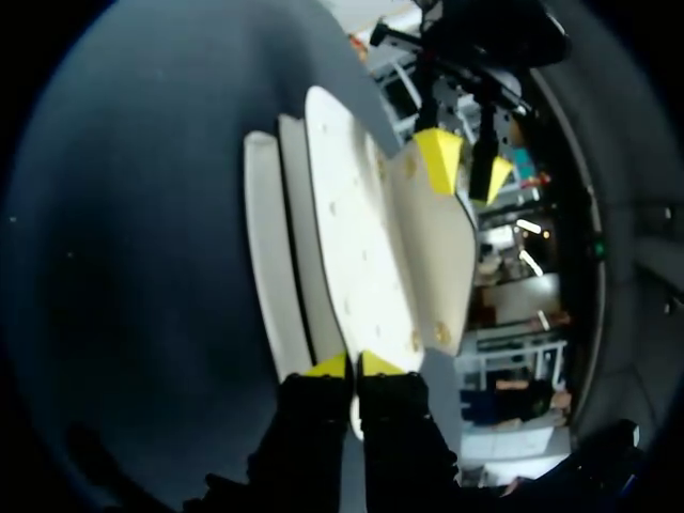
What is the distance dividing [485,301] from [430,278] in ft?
15.03

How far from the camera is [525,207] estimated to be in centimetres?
242.1

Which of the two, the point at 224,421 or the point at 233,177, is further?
the point at 233,177

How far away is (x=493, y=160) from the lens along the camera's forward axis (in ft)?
0.40

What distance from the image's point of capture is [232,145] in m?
0.12

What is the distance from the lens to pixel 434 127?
10.6cm

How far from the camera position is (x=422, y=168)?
16.3 centimetres

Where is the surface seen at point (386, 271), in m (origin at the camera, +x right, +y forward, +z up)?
(0.022, 0.154, -0.004)

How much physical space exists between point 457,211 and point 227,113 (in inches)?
7.05

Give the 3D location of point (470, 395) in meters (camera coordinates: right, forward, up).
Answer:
(1.380, 2.099, -1.524)

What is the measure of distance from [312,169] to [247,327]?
9.2 cm

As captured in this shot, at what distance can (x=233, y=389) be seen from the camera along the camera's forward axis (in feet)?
0.32

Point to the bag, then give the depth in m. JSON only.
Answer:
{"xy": [342, 246], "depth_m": 0.114}

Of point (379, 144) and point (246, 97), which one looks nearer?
point (246, 97)

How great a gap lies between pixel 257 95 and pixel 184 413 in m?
0.23

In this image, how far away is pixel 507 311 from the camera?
3.63m

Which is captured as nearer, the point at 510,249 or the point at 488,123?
the point at 488,123

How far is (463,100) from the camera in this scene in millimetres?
2056
